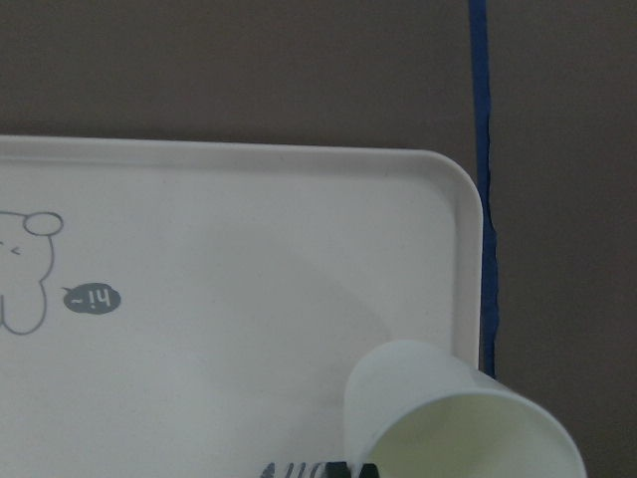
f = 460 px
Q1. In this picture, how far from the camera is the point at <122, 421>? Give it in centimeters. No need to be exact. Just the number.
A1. 25

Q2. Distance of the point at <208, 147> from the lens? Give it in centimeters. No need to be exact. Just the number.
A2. 25

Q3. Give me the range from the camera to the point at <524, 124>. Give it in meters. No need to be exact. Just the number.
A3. 0.26

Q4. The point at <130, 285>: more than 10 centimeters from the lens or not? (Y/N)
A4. Y

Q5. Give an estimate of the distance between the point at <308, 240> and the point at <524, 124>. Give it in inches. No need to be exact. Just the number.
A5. 5

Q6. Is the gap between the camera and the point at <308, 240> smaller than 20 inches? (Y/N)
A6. Y

